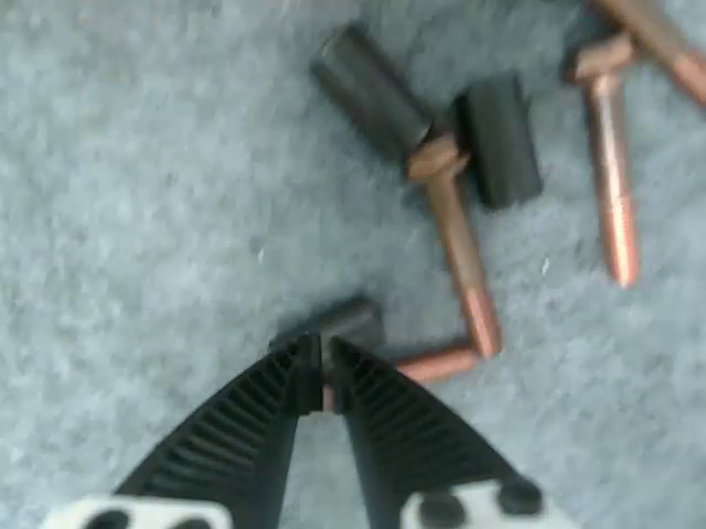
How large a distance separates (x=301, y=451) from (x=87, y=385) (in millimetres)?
76

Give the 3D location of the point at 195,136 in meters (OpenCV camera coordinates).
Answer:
(-0.046, -0.038, 0.147)

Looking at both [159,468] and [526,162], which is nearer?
[159,468]

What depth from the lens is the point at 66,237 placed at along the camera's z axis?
152 mm

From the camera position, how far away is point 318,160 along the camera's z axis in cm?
15.1

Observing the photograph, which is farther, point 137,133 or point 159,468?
point 137,133

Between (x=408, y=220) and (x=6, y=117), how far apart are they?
4.78 inches

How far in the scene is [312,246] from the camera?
0.520 feet

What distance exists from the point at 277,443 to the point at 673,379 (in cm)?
15.7

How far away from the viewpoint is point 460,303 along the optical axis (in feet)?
0.533

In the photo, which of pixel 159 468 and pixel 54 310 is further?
pixel 54 310

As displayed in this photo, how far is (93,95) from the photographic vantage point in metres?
0.142

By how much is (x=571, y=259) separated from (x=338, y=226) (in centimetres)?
7.9

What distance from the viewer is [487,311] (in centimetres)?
16.1

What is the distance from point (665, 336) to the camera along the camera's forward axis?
0.177m

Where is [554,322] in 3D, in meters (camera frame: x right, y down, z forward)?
(0.070, 0.020, 0.172)

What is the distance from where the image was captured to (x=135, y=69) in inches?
5.56
